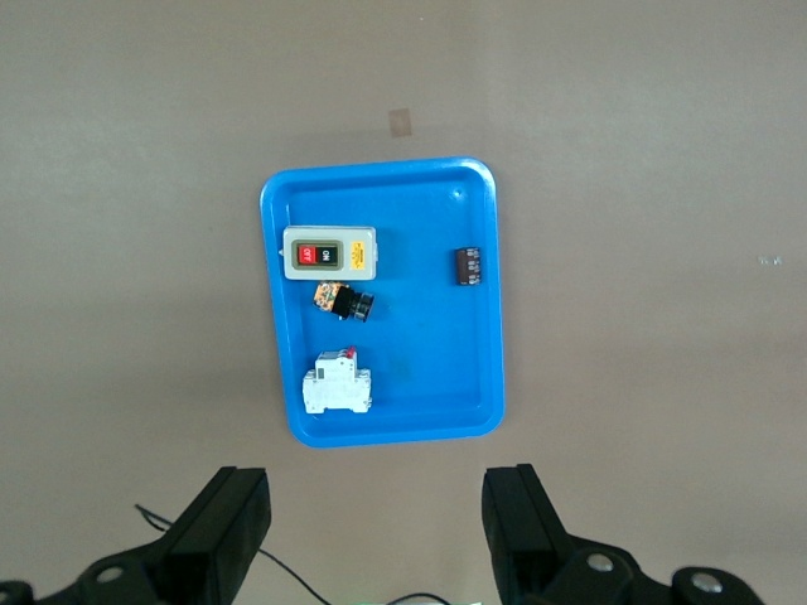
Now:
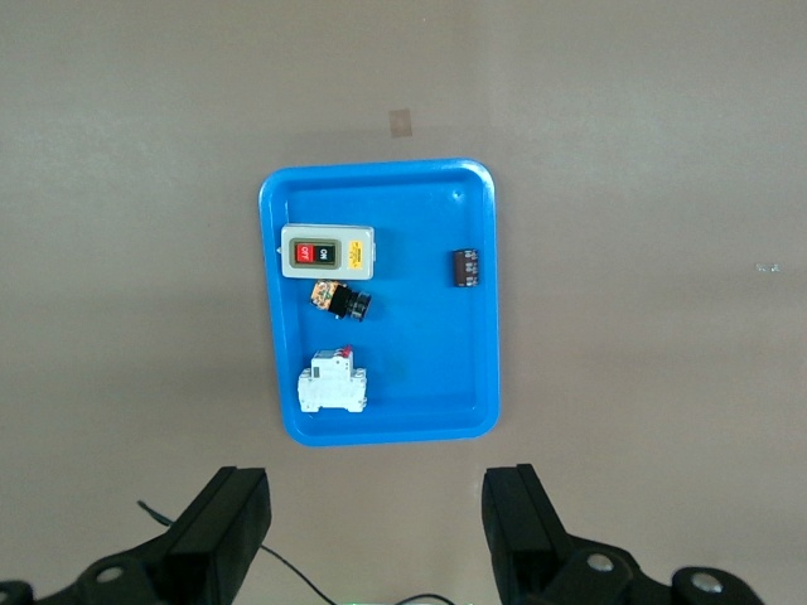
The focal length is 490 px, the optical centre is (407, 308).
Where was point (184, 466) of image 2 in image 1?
[190, 470]
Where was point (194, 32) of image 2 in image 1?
[193, 36]
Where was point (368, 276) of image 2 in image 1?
[371, 276]
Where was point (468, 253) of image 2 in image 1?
[470, 252]
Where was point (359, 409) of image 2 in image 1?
[365, 409]
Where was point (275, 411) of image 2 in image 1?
[280, 413]
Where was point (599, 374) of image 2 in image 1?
[603, 370]
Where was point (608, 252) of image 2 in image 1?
[610, 248]
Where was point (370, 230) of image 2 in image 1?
[371, 230]
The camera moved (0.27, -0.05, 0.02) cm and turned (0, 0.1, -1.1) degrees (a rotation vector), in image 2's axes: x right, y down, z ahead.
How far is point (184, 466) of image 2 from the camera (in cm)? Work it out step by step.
In image 1: (190, 470)
Lens distortion: small
Without the rotation = (190, 470) rotated by (0, -0.1, 1.1) degrees = (186, 466)
Parallax in x = 186 − 184 = 2 px, too small to triangulate
Estimated depth ≈ 63.8 cm
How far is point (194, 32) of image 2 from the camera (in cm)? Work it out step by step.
In image 1: (193, 36)
Lens distortion: small
Without the rotation = (193, 36) rotated by (0, -0.1, 1.1) degrees = (197, 32)
Parallax in x = 197 − 194 = 3 px, too small to triangulate
Estimated depth ≈ 53.7 cm
